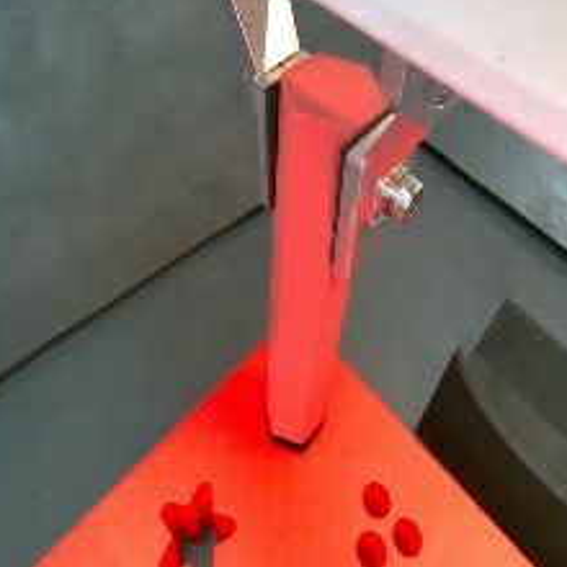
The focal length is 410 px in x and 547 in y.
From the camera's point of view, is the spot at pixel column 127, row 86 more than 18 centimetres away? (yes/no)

yes

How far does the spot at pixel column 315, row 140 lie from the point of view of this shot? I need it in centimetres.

~12.5 centimetres

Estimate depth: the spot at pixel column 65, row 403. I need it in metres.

~0.283 metres

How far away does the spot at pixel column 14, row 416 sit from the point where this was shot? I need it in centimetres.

~27.6 centimetres

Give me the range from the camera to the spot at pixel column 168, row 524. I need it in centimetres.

~20.9 centimetres

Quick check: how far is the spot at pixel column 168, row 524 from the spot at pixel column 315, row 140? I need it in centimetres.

~16.8 centimetres

